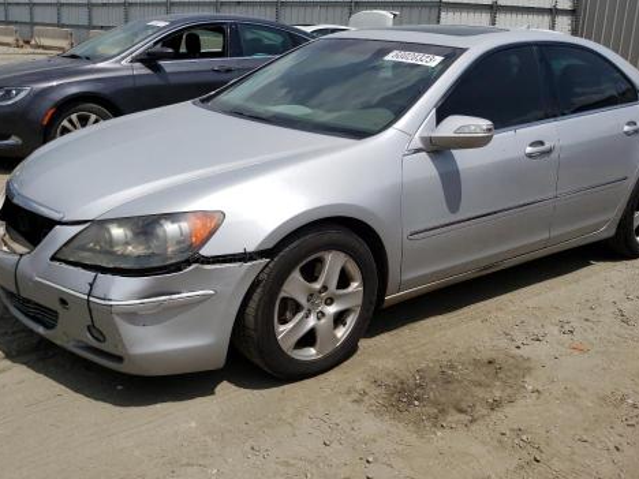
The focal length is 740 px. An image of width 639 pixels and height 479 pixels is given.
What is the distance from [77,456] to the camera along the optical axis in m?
2.80

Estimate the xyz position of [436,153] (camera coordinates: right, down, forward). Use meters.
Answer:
(0.57, -0.42, 3.60)

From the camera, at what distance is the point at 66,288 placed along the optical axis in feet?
9.70

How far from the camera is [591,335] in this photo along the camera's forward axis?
402 centimetres

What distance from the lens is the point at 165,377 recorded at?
3359 millimetres

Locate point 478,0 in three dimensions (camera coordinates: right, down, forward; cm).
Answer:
(410, -615, 1888)

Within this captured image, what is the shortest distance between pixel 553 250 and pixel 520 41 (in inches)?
49.2

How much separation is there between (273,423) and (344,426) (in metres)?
0.29

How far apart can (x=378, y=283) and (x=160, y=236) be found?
3.74ft

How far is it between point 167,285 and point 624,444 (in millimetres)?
1926

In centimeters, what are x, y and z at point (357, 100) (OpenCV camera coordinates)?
(19, -72, 382)

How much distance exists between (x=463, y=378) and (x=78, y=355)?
1.73 meters

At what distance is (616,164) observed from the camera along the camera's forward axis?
457 cm

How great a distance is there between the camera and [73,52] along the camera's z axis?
754 centimetres

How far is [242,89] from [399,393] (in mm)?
2121

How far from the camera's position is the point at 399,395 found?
3.31m

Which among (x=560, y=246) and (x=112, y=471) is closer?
(x=112, y=471)

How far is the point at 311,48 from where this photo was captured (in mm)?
4541

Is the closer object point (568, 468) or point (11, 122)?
point (568, 468)

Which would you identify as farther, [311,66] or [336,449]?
[311,66]

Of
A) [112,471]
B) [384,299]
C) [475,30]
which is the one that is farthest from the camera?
[475,30]

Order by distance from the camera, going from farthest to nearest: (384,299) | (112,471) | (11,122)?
(11,122)
(384,299)
(112,471)

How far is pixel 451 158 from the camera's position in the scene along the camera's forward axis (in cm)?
365
